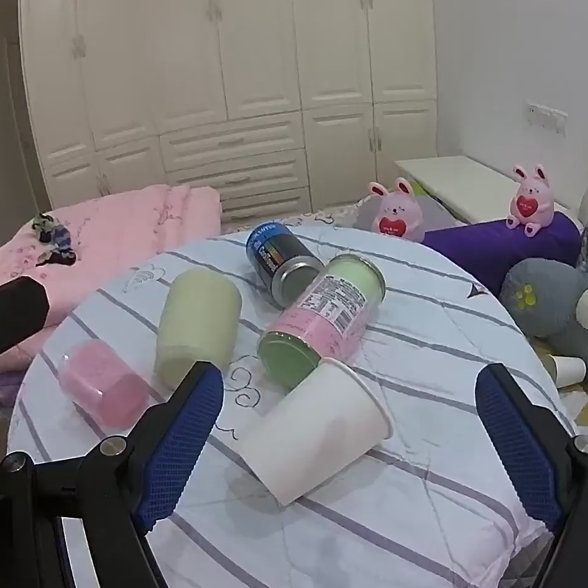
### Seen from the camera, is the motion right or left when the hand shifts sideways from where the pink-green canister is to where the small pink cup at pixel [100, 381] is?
left

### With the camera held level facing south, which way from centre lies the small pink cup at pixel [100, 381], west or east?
east

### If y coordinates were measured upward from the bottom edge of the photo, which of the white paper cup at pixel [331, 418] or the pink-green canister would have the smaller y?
the white paper cup

